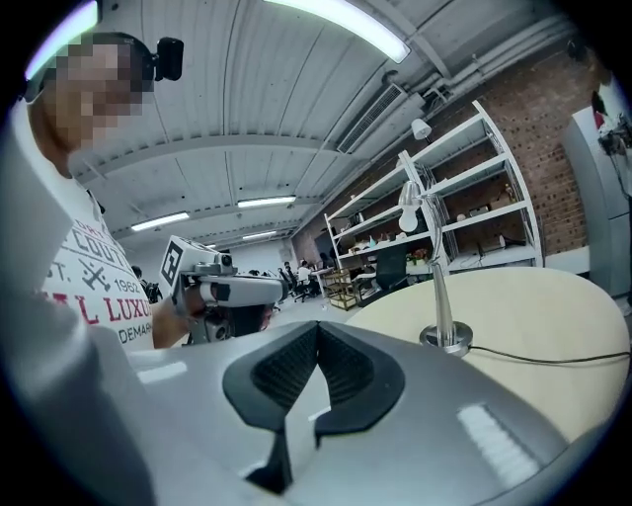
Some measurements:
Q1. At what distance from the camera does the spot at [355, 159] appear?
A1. Approximately 105 in

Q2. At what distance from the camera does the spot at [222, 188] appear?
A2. Approximately 92 in

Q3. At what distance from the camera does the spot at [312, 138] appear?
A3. Approximately 75 in

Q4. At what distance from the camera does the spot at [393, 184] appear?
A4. Approximately 76 in

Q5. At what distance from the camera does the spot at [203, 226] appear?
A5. Approximately 136 in

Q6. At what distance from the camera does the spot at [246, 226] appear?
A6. Approximately 180 in

